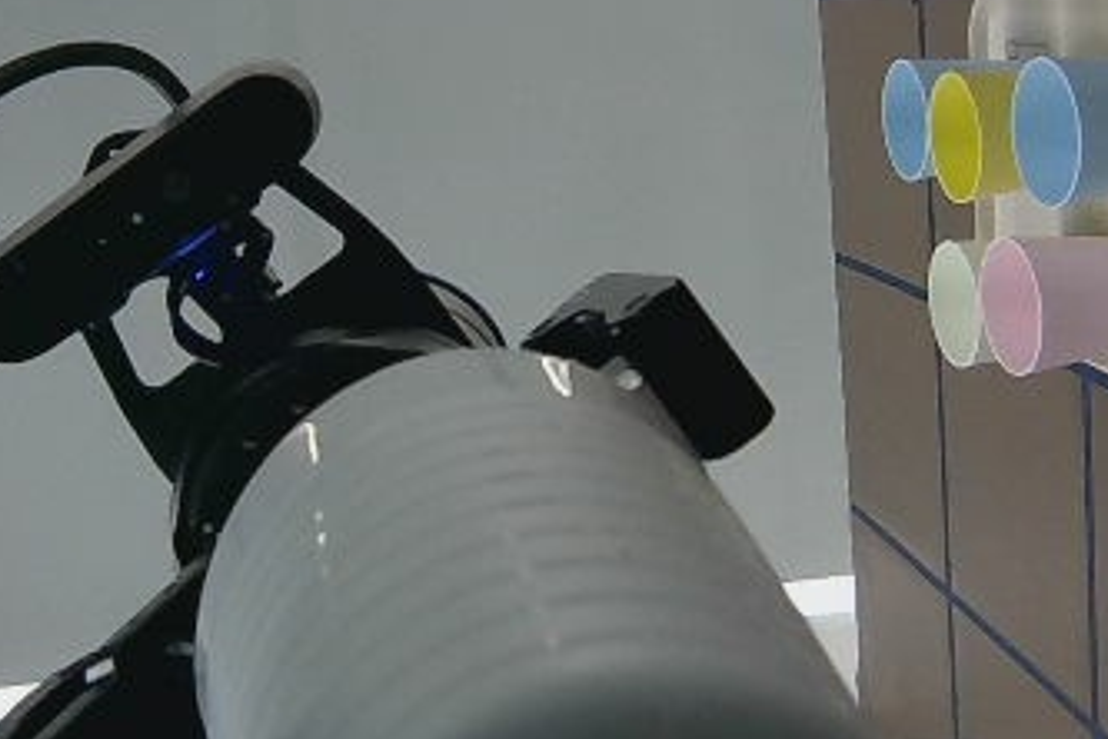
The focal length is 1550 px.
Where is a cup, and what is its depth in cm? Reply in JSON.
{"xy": [1066, 301], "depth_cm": 81.2}
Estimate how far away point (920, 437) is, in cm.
125.1
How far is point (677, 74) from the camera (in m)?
2.36
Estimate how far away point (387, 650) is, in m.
0.14
